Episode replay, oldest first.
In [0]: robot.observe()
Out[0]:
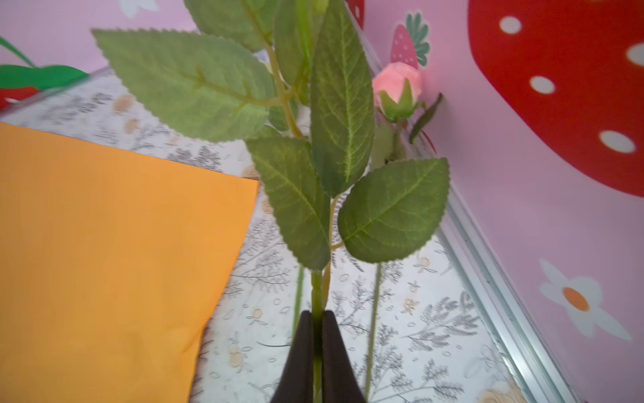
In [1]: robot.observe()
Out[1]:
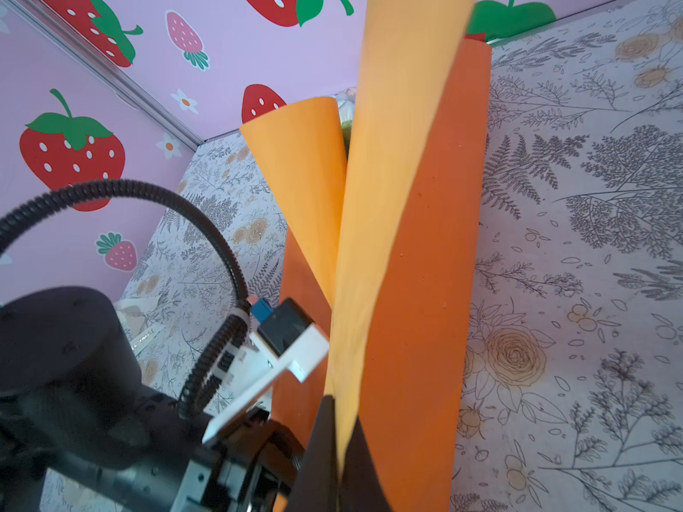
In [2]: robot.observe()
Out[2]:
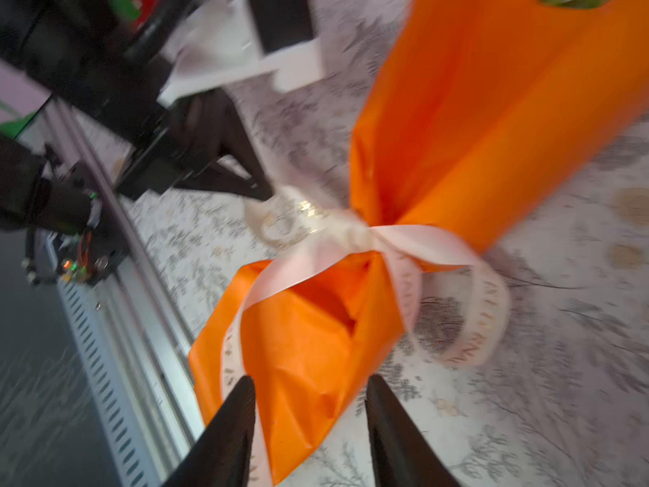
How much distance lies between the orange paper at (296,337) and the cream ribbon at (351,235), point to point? The estimated distance from the cream ribbon at (351,235) to the orange paper at (296,337) is 7.8 centimetres.
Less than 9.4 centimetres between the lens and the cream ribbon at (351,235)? no
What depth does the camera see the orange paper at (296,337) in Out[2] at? By my estimate, the orange paper at (296,337) in Out[2] is 19.7 centimetres from the camera.
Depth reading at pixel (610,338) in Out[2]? Relative to the camera, pixel (610,338) in Out[2] sits at a depth of 20.2 centimetres.
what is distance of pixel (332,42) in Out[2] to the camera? Relative to the camera, pixel (332,42) in Out[2] sits at a depth of 33.5 centimetres.
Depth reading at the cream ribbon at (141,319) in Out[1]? From the lens, the cream ribbon at (141,319) in Out[1] is about 53.3 centimetres away.
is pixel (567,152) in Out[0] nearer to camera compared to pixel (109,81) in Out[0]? yes
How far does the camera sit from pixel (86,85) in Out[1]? The depth of pixel (86,85) in Out[1] is 60.4 centimetres.
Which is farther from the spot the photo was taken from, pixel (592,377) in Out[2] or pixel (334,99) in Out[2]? Of pixel (592,377) in Out[2] and pixel (334,99) in Out[2], the one farther from the camera is pixel (334,99) in Out[2].
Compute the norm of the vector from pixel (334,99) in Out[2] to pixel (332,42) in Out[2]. The distance separating pixel (334,99) in Out[2] and pixel (332,42) in Out[2] is roughly 8.1 centimetres.
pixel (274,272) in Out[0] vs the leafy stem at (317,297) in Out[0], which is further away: Comparing the leafy stem at (317,297) in Out[0] and pixel (274,272) in Out[0], the more distant object is pixel (274,272) in Out[0].
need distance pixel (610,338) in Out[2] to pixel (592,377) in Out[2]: In the real scene, pixel (610,338) in Out[2] and pixel (592,377) in Out[2] are separated by 2.8 centimetres, point to point.
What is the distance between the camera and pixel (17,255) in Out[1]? In camera coordinates, pixel (17,255) in Out[1] has a depth of 53.6 centimetres.
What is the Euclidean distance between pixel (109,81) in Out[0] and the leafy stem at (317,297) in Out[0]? A straight line from pixel (109,81) in Out[0] to the leafy stem at (317,297) in Out[0] would be 42.6 centimetres long.
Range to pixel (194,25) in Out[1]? From the lens, pixel (194,25) in Out[1] is about 48.6 centimetres away.
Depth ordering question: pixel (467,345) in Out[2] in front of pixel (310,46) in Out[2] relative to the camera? no
